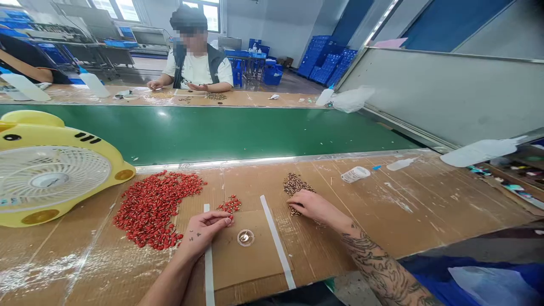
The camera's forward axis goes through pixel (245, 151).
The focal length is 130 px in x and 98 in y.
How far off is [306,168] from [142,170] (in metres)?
0.60

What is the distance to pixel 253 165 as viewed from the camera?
0.52 meters

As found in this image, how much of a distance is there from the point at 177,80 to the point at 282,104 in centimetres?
92.3

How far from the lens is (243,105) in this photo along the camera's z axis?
961 millimetres

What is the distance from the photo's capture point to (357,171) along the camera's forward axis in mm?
461

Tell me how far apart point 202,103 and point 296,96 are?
0.82m

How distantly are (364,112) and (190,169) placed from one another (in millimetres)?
1407

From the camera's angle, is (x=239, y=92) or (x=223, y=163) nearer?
(x=223, y=163)

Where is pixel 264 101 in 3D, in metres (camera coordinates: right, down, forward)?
(0.143, -0.513, 1.028)

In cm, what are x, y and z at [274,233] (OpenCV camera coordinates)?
(7.3, 28.2, 34.6)

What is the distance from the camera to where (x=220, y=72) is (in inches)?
42.14

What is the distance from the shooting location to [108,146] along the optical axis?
0.33 metres

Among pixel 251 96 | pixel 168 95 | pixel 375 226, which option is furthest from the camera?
pixel 251 96

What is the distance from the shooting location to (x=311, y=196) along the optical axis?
34.5 cm

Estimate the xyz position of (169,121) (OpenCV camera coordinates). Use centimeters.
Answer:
(-63.8, -34.0, 111.1)

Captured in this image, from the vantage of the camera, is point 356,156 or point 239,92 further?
point 239,92

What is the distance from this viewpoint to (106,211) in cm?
35.5

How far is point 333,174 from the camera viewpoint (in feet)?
1.73

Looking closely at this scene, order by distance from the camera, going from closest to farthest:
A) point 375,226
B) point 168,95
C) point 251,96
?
point 375,226 → point 168,95 → point 251,96

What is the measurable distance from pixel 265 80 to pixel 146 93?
11.360 feet

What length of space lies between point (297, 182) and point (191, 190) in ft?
1.18

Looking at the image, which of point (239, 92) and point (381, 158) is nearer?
point (381, 158)

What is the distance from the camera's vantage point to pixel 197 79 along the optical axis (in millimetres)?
1103
